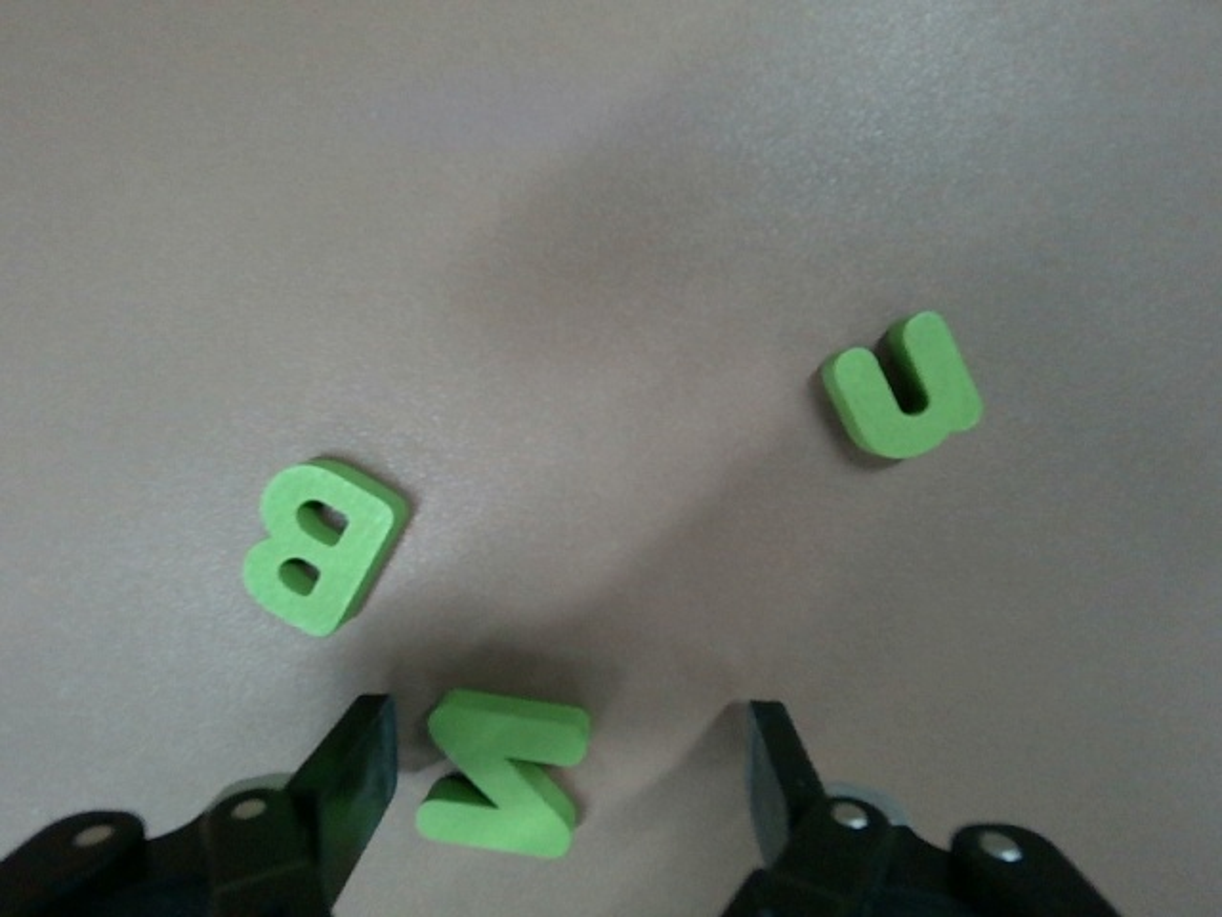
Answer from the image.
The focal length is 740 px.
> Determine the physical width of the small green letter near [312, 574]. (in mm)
25
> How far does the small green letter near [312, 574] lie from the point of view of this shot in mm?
149
